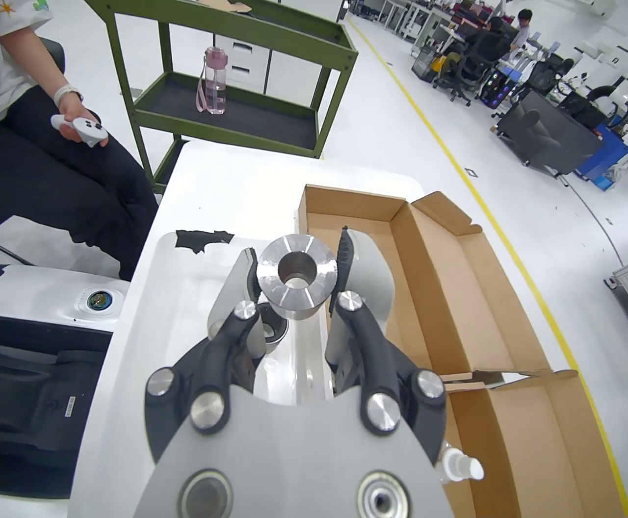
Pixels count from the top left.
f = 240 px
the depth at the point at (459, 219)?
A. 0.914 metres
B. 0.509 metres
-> B
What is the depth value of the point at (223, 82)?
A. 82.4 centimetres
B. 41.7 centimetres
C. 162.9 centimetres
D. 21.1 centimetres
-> A
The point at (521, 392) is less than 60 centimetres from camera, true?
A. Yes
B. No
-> A
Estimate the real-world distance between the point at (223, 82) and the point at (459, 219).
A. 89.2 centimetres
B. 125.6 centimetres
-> A
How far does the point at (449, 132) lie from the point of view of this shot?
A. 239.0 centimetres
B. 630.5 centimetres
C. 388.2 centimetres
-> A
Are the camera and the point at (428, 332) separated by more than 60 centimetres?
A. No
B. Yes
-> A
